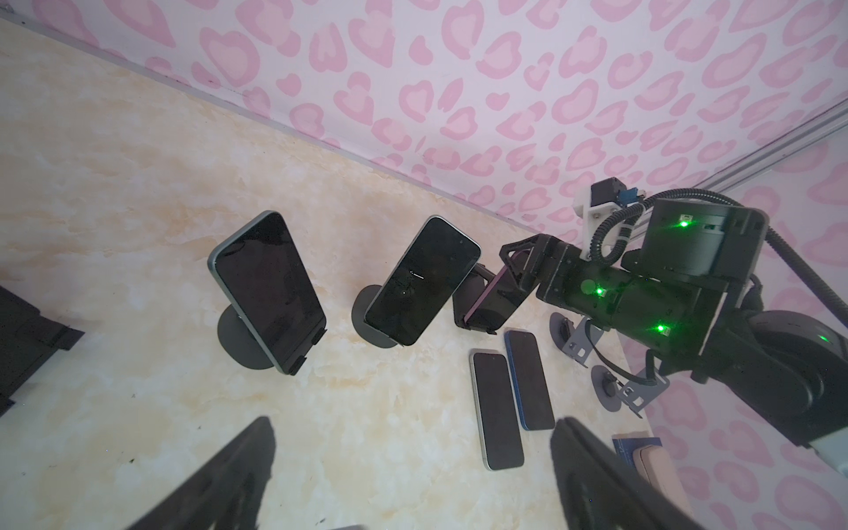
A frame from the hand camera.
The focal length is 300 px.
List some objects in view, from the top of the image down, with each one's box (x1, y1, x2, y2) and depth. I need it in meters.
1. black smartphone: [208, 211, 326, 375], 0.248 m
2. black smartphone: [364, 216, 481, 346], 0.324 m
3. black phone stand: [351, 285, 397, 348], 0.415 m
4. black phone stand: [217, 305, 326, 375], 0.318 m
5. black smartphone: [504, 330, 556, 431], 0.477 m
6. black smartphone: [470, 352, 524, 470], 0.414 m

